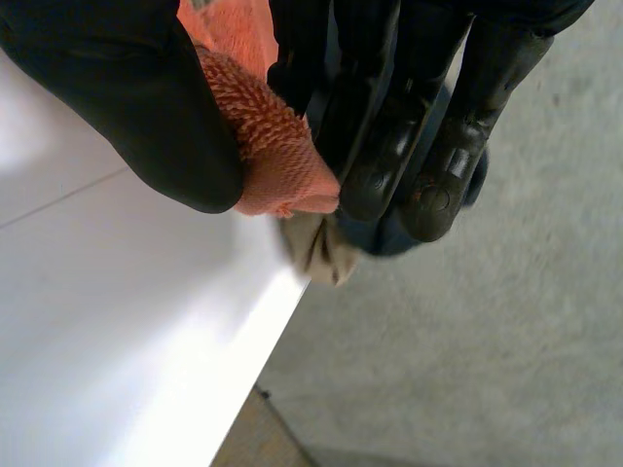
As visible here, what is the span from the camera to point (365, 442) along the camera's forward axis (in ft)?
3.51

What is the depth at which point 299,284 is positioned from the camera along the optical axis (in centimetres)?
27.3

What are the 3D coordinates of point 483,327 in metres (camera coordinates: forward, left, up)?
(0.764, -0.351, -0.194)

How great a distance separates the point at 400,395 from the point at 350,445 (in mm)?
288

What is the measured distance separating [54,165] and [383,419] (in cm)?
103.3

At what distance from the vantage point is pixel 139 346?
172mm

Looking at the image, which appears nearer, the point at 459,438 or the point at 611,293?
the point at 611,293

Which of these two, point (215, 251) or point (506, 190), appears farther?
point (506, 190)

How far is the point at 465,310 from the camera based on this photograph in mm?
760

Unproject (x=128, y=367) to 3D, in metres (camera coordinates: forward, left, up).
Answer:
(0.168, 0.079, -0.060)

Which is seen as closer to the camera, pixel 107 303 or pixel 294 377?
pixel 107 303

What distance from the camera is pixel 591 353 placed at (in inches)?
28.16

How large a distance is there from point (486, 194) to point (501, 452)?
679 mm

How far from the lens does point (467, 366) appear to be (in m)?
0.82

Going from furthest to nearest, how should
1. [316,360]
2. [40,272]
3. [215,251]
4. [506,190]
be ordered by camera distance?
1. [316,360]
2. [506,190]
3. [215,251]
4. [40,272]

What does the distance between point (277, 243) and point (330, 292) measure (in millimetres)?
605

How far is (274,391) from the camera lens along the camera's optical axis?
1092 mm

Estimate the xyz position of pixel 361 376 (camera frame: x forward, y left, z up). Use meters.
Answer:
(0.943, -0.132, -0.359)

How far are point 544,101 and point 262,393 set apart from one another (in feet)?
3.25

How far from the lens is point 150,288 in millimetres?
179

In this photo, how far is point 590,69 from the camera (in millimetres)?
518

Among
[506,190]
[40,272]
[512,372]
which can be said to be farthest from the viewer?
[512,372]

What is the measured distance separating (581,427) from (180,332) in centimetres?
96.0
